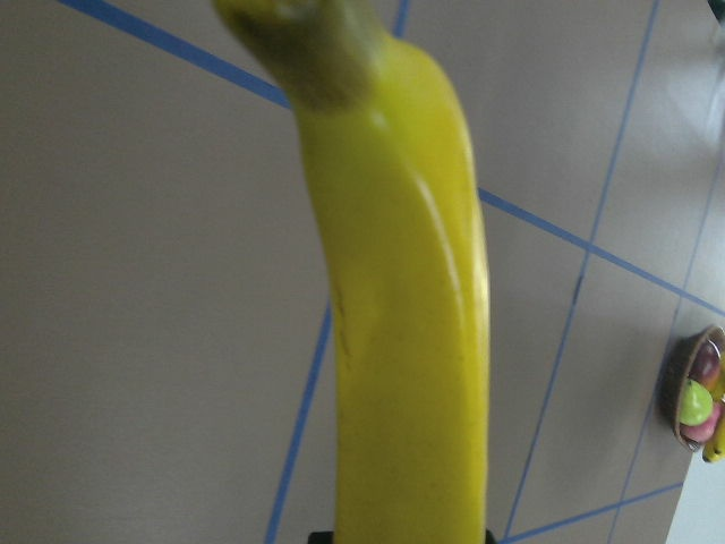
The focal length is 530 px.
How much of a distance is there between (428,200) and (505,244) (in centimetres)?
41.2

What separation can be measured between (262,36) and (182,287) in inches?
9.26

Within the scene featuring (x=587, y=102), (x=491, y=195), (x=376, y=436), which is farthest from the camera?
(x=587, y=102)

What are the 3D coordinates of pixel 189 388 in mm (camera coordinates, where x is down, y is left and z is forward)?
(73, 110, 335)

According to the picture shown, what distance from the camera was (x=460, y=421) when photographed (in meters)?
0.121

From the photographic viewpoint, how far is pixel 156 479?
1.102ft

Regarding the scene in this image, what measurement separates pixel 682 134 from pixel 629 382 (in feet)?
1.164

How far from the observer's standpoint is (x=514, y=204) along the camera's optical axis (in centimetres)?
50.4

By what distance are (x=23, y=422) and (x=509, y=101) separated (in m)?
0.430

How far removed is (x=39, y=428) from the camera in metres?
0.285

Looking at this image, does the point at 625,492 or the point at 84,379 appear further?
the point at 625,492

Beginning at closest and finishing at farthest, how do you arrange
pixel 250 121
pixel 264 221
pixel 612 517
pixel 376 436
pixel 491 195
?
pixel 376 436, pixel 250 121, pixel 264 221, pixel 491 195, pixel 612 517

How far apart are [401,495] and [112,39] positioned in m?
0.261

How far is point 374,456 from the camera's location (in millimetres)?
122

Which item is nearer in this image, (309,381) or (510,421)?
(309,381)

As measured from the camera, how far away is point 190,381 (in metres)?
0.335

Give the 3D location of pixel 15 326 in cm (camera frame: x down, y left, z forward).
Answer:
(2.7, 17.7, 26.7)

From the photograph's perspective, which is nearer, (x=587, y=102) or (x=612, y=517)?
(x=587, y=102)

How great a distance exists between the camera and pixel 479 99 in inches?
17.37

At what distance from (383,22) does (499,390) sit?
1.248ft

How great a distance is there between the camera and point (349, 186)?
11.7 cm

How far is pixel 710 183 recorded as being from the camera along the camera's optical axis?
79.9 cm

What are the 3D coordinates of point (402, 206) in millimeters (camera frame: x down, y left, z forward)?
(-15, -9, 116)
